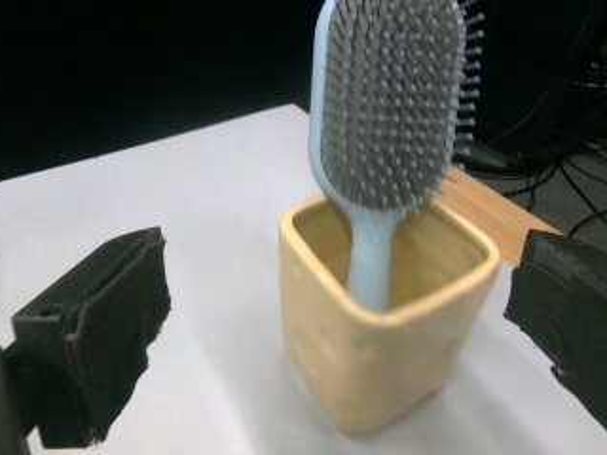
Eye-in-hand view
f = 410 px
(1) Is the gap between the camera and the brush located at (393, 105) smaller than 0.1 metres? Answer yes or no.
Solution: no
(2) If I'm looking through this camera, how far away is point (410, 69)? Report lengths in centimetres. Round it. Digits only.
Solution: 19
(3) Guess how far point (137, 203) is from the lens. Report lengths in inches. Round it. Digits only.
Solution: 15
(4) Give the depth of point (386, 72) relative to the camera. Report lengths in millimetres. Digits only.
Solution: 184
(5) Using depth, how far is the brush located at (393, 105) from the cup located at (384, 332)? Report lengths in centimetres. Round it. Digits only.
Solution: 10
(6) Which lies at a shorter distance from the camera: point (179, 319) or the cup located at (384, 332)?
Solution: cup located at (384, 332)
